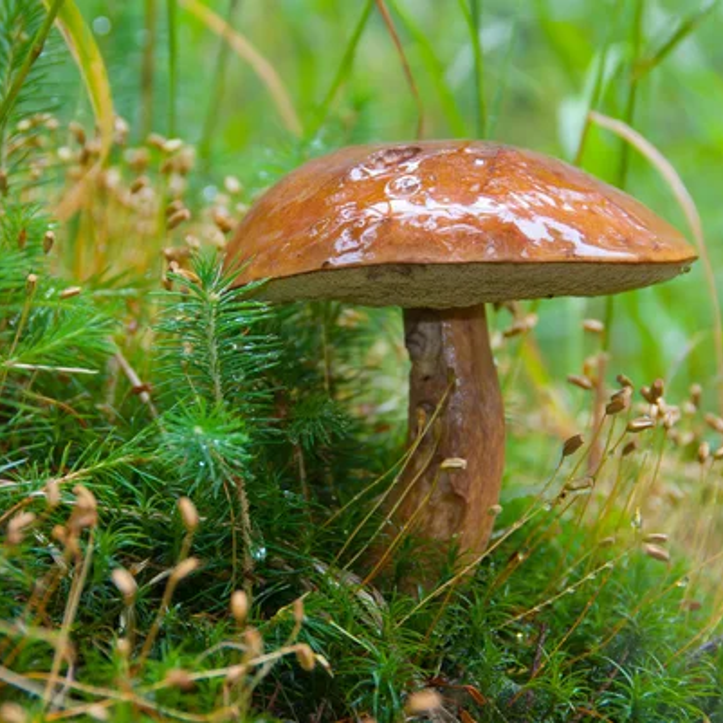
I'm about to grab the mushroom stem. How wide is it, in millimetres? 20
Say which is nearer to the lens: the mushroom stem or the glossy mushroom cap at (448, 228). glossy mushroom cap
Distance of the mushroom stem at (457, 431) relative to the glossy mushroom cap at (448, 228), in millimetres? 63
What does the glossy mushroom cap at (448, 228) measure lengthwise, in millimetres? 78
